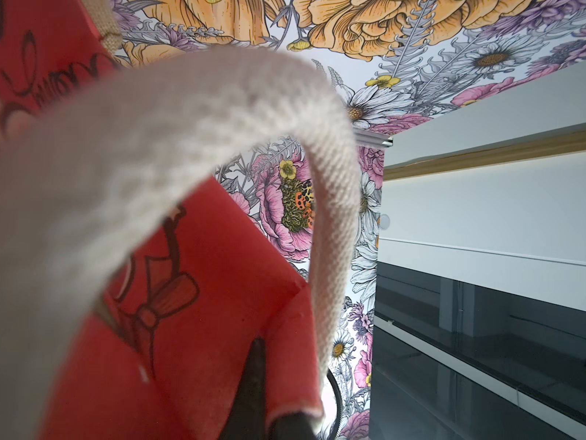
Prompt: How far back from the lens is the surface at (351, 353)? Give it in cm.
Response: 94.3 centimetres.

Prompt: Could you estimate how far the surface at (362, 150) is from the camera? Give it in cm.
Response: 92.4 centimetres.

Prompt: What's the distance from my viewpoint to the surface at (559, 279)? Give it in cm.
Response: 140.6 centimetres.

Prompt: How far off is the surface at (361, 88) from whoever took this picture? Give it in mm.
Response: 610 millimetres.

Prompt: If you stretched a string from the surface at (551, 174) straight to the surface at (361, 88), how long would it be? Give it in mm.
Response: 1422 millimetres.

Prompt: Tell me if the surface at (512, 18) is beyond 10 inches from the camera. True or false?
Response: True.

